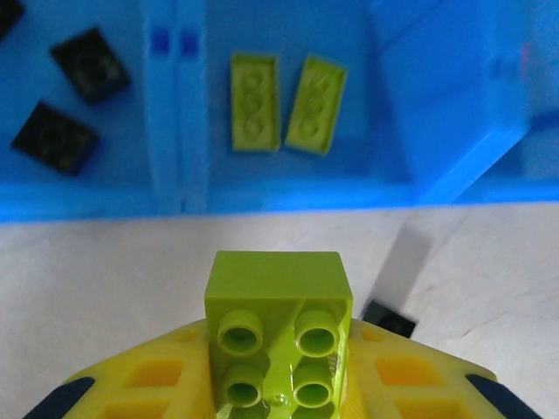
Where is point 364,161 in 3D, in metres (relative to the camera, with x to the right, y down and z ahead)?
(0.069, -0.038, 0.262)

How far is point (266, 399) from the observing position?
0.084 meters

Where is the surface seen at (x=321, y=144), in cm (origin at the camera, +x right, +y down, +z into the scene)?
(3.4, -4.7, 24.3)

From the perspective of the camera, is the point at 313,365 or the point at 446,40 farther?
the point at 446,40

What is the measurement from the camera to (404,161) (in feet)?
0.763

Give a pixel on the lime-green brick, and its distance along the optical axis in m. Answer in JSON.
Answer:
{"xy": [278, 332], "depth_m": 0.076}

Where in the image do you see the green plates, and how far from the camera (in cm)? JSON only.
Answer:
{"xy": [255, 100], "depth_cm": 23.3}

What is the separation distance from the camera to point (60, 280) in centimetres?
21.6

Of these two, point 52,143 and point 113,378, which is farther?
point 52,143

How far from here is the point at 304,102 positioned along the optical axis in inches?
9.51

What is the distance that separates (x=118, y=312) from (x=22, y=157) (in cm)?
11.3

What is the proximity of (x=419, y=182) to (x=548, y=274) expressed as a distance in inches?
7.90

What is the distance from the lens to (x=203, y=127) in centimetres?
12.9

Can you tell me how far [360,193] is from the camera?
0.671 ft

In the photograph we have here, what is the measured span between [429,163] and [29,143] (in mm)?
232

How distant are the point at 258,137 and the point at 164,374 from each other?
183mm

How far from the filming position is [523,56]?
16.5cm

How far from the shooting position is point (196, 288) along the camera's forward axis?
23.6 centimetres

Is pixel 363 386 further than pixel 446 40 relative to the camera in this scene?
No
